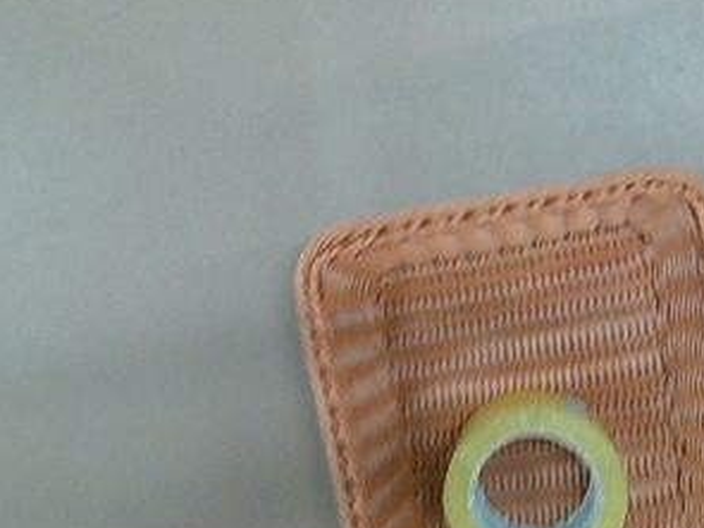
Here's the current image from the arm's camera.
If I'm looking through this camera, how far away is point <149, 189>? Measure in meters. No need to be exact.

0.60

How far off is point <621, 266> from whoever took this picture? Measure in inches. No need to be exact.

21

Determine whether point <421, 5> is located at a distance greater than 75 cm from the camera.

no

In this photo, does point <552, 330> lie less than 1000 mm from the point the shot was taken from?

yes

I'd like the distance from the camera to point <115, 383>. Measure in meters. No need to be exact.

0.61

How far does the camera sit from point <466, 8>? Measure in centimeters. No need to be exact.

55

